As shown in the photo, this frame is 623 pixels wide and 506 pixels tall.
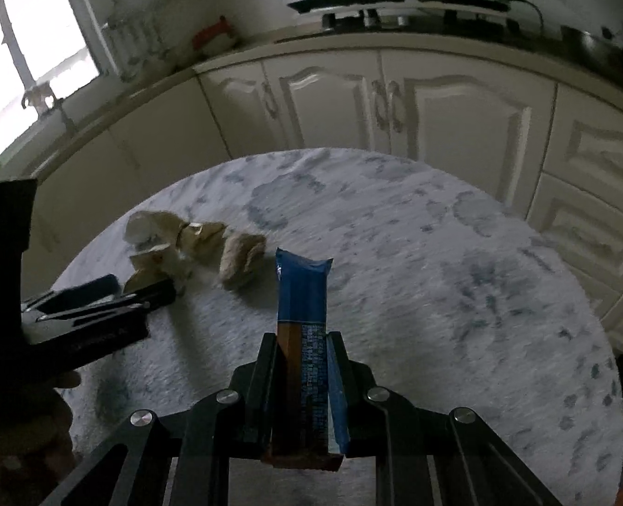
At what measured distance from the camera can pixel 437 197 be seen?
0.214 m

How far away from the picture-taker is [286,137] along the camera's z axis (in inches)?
37.85

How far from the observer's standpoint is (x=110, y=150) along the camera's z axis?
0.818m

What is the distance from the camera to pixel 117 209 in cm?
92.4

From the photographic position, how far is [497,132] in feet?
1.642

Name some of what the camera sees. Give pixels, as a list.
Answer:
- bright window (22, 57)

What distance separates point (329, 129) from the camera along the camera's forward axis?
32.48 inches

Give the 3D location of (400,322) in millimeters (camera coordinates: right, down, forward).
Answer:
(51, 39, 152)

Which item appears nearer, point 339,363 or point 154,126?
point 339,363

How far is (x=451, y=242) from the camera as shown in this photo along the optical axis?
0.182m

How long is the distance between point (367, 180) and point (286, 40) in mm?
729

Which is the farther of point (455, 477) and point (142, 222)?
point (142, 222)

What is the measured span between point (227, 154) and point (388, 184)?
3.892ft

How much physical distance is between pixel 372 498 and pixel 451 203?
208 mm

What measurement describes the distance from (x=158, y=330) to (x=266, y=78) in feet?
2.893

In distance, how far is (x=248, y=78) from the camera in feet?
2.761

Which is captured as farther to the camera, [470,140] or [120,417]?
[470,140]

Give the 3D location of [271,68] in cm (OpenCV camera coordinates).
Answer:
(-11.9, -58.4, 75.7)
